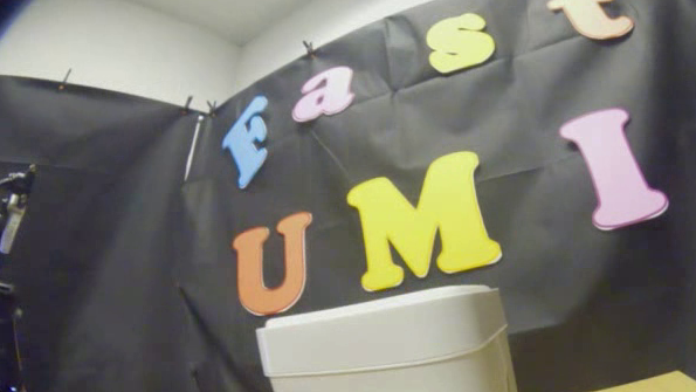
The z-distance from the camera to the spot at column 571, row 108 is 726 mm.
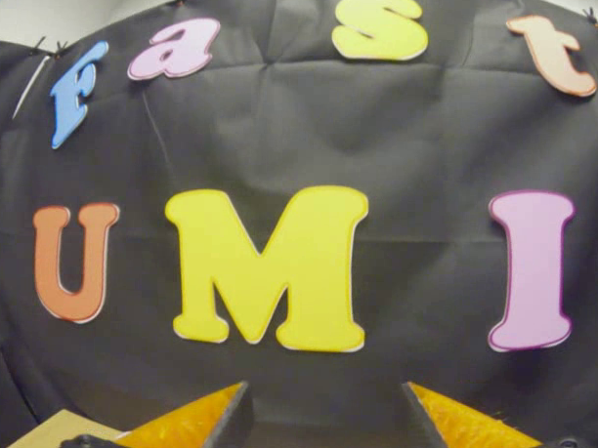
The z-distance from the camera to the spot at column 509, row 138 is 435 mm.
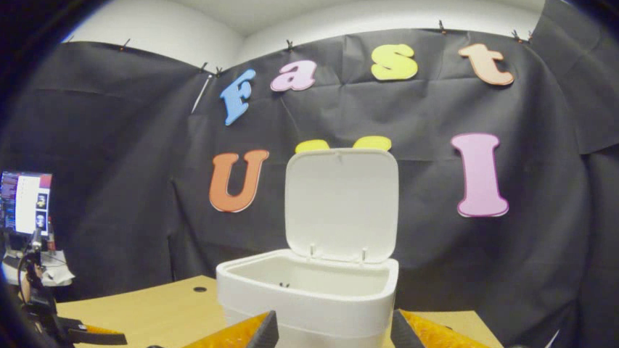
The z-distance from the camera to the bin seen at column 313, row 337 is 155 mm.
